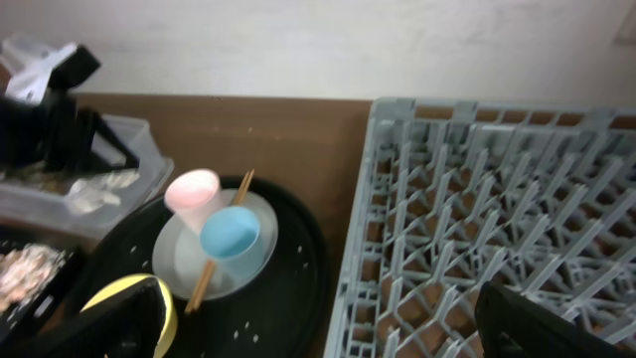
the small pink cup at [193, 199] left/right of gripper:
left
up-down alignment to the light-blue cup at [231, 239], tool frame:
down 18.7 centimeters
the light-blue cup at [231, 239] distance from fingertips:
36.7 centimeters
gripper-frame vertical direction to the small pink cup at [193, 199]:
down
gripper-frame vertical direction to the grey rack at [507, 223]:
down
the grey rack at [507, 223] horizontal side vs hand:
right
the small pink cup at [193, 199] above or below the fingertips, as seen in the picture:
above
